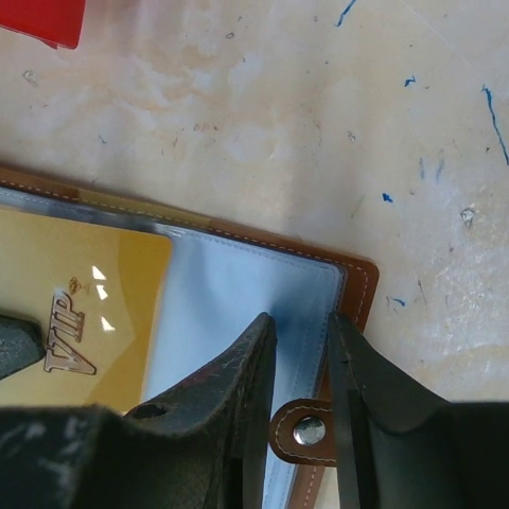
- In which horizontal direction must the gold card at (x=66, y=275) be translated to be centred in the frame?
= right
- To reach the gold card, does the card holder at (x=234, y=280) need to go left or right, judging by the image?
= left
